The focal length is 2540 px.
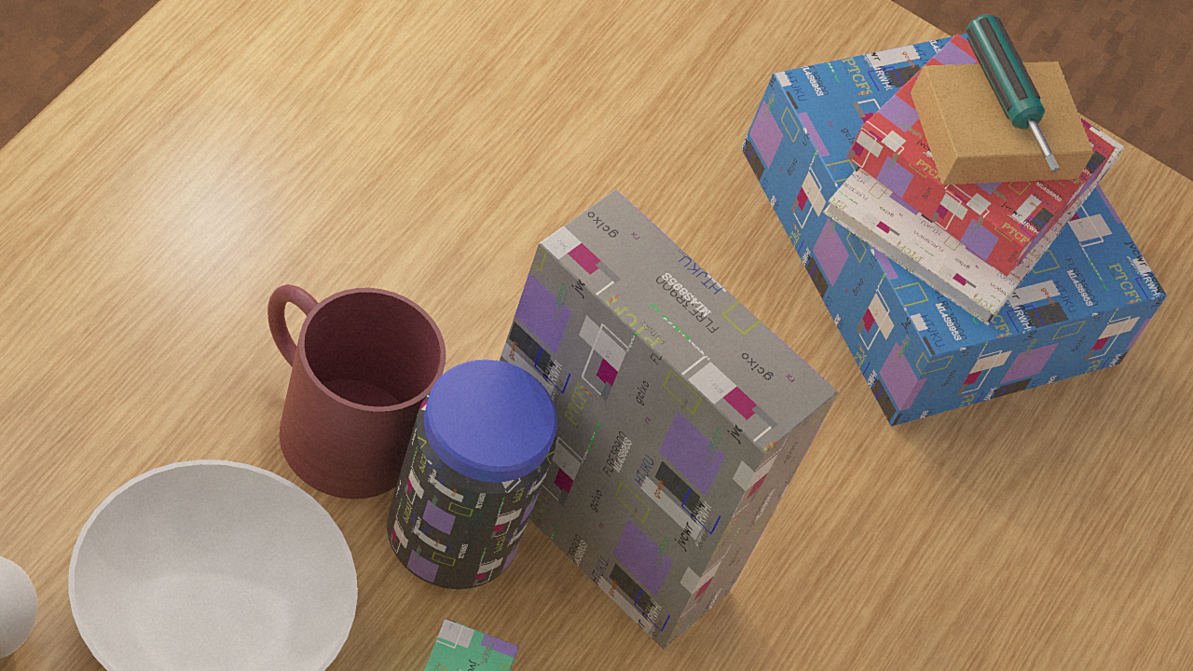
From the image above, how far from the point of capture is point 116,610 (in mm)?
1373

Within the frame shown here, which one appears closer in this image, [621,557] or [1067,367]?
[621,557]

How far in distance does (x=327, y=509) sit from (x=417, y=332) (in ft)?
0.374

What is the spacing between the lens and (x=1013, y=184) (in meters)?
1.531

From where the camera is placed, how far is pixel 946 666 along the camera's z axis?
1.477 meters

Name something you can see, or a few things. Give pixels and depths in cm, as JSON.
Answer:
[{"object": "screwdriver", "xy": [1008, 78], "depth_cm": 151.3}, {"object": "box", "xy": [985, 131], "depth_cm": 151.3}]

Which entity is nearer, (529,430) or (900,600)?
(529,430)

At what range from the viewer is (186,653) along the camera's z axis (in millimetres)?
1373

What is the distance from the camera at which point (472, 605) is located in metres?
1.432

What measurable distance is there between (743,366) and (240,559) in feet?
1.036

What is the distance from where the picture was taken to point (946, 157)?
1.510 metres

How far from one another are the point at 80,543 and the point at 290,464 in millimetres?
144

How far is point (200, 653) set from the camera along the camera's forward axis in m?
1.375

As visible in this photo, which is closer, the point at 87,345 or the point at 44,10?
the point at 87,345

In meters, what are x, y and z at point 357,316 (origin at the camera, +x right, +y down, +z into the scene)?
(-0.135, -0.011, 1.439)

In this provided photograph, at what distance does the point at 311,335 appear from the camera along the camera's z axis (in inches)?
56.06

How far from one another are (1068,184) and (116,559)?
0.608 meters

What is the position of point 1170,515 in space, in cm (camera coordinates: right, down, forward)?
(35.5, 11.2, 157.3)
